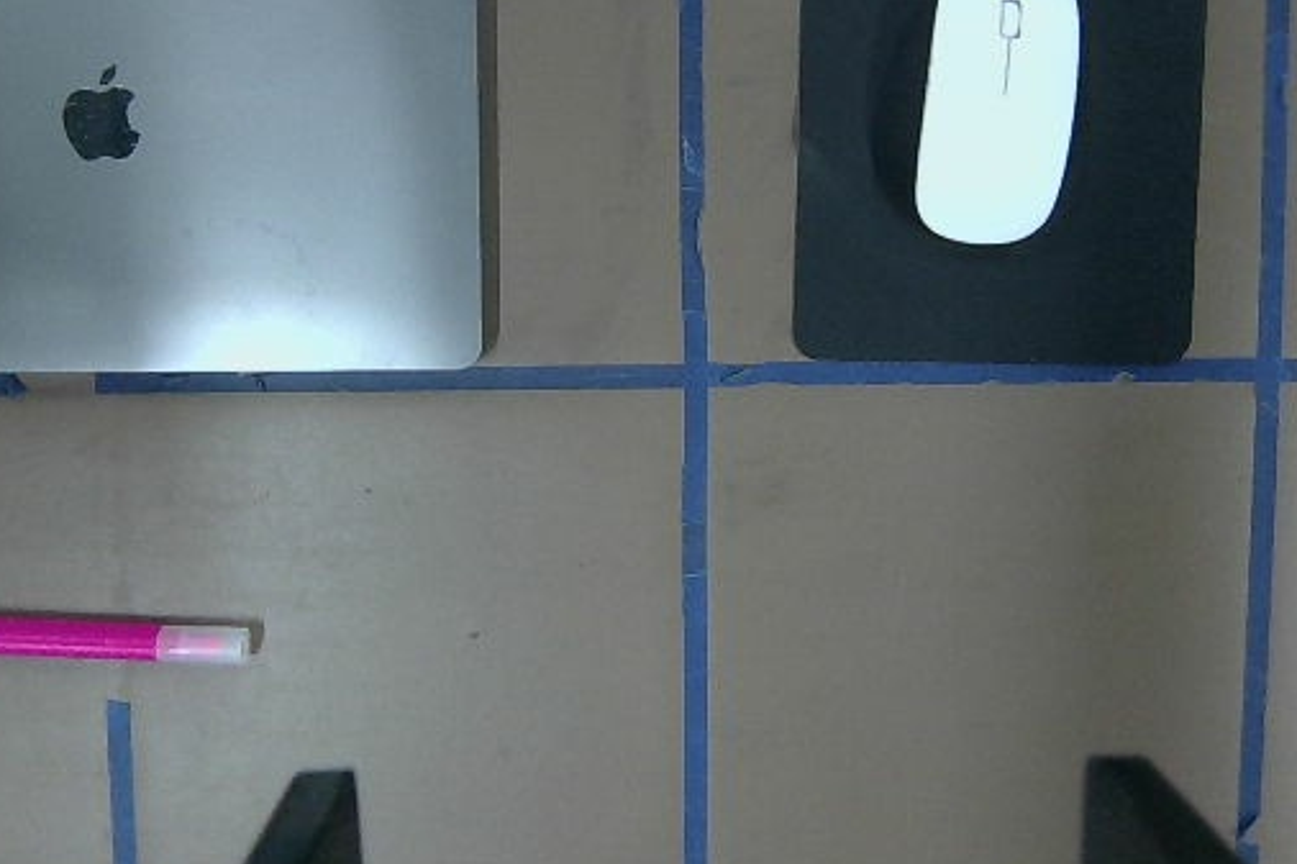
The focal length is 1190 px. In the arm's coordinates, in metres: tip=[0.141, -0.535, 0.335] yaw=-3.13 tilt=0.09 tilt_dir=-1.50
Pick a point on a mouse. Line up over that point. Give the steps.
Mouse: at (998, 96)
Where the gripper would land: (662, 484)
Gap right in the image ≈ 0.134 m
Gap up in the image ≈ 0.154 m
Image right, in the arm's axes = (cos(yaw), sin(yaw)) = (cos(-3.13), sin(-3.13)) = (-1.000, -0.012)
Image up, in the arm's axes = (-sin(yaw), cos(yaw)) = (0.012, -1.000)
Move = gap right × image right + gap up × image up = 0.134 × (-1.000, -0.012) + 0.154 × (0.012, -1.000) = (-0.132, -0.156) m
Target = tip + move = (0.141, -0.535) + (-0.132, -0.156) = (0.009, -0.691) m
Length of the move = √((-0.132)² + (-0.156)²) = 0.204 m
Lined up before the move (within 0.02 m)? 0.204 ≥ 0.02, so no
